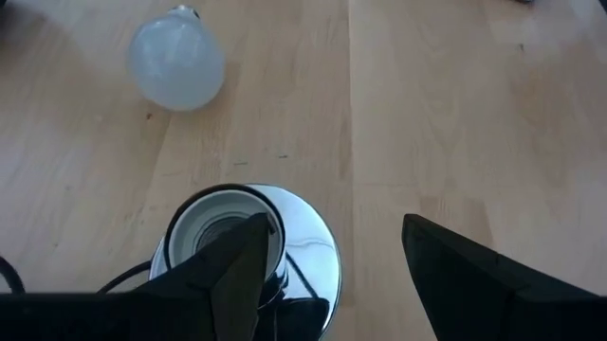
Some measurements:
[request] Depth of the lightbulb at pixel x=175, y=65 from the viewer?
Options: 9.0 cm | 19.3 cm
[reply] 19.3 cm
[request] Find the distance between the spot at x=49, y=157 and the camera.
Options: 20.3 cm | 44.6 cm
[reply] 20.3 cm
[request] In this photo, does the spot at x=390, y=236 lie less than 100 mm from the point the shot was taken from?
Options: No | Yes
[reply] No
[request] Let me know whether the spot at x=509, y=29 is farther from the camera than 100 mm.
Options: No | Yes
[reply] Yes
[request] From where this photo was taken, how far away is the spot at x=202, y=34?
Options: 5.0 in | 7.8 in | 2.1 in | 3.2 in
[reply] 7.8 in
